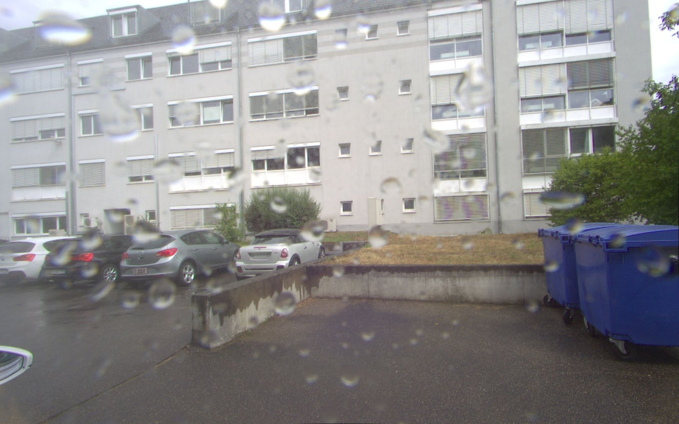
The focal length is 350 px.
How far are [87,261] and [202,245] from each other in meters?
3.09

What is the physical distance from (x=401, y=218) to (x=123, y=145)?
17621 mm

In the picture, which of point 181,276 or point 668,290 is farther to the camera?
point 181,276

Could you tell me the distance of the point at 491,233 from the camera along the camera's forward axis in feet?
53.2

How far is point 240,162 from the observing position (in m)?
20.2

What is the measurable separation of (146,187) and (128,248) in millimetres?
13789

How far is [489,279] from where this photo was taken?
6.05 metres

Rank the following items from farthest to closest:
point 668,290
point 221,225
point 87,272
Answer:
point 221,225 → point 87,272 → point 668,290

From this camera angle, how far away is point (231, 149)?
801 inches

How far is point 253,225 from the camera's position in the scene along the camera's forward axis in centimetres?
1591

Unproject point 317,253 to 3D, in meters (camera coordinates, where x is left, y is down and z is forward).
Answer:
(0.71, 1.09, 11.16)

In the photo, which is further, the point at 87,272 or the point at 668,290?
the point at 87,272

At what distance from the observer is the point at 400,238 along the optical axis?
15.0 meters

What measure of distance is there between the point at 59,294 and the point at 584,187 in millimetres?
17492

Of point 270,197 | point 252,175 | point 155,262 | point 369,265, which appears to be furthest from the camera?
point 252,175

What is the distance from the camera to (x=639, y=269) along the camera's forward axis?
341cm

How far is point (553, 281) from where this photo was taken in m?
5.66

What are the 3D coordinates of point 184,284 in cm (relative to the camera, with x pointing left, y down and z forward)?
(418, 170, 931)

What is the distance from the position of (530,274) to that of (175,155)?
2051cm

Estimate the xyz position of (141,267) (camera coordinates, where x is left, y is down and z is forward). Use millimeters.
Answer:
(5100, 1216, 8942)

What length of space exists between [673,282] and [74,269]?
39.9 ft

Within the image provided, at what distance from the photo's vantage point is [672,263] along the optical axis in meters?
3.20

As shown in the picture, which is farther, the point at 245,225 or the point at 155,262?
the point at 245,225
